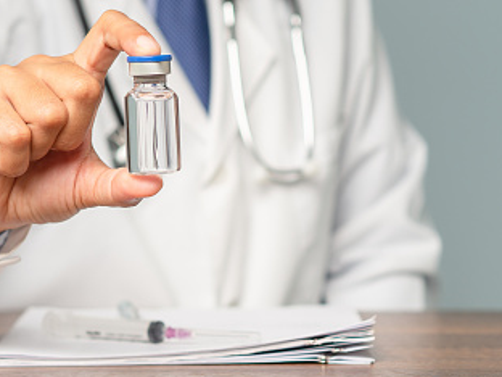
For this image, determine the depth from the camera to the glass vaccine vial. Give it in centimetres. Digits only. 99.0
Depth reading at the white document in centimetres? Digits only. 109.6
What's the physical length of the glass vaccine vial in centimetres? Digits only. 6.9
